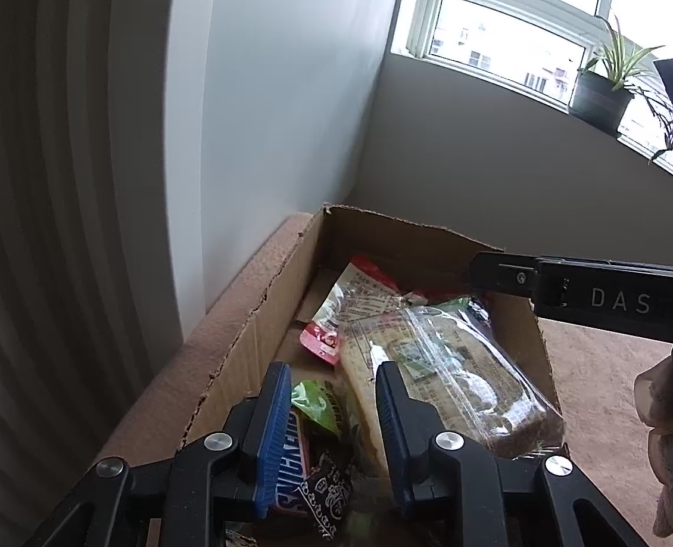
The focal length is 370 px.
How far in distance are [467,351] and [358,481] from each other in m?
0.091

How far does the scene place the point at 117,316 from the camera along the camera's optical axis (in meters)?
0.247

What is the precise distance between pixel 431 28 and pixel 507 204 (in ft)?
3.001

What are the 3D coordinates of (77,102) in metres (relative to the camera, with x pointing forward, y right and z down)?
(0.151, -0.145, -0.097)

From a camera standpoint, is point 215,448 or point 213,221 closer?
point 215,448

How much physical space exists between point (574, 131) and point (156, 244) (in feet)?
2.665

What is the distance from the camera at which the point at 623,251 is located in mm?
717

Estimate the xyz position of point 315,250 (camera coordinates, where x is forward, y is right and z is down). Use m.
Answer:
(0.295, -0.017, -0.018)

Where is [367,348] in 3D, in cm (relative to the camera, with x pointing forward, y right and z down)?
(19.0, 1.6, 4.0)

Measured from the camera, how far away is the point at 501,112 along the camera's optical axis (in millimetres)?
665

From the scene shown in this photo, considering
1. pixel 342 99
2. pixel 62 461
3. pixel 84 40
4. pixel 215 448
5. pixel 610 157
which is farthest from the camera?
pixel 610 157

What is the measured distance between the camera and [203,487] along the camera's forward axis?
61 mm

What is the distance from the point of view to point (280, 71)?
0.266 metres

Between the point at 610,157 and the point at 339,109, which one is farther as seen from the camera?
the point at 610,157

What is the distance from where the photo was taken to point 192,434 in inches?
4.94

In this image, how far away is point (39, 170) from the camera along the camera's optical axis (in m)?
0.187

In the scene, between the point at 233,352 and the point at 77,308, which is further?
the point at 77,308

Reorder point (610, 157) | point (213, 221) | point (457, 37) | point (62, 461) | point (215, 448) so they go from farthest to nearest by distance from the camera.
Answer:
point (457, 37)
point (610, 157)
point (62, 461)
point (213, 221)
point (215, 448)

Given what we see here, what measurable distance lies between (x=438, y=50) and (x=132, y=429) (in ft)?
5.173

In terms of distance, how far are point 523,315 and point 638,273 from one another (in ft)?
0.543

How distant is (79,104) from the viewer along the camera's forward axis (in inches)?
5.97

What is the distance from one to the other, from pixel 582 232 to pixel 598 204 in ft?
0.259

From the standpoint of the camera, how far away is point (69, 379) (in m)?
0.279
